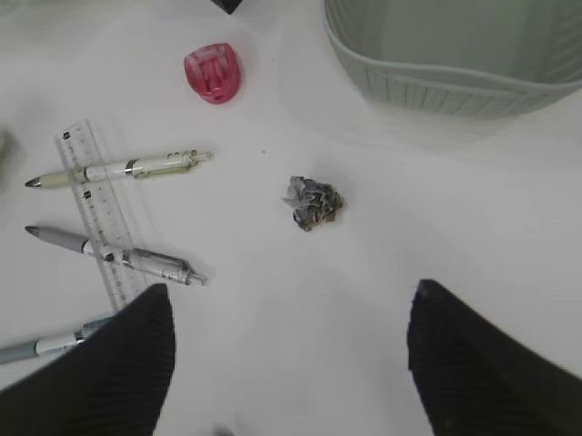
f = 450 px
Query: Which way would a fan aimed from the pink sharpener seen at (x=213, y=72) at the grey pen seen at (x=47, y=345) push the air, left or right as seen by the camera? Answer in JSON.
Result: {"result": "left"}
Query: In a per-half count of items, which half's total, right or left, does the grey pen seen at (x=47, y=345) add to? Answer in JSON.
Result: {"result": "left"}
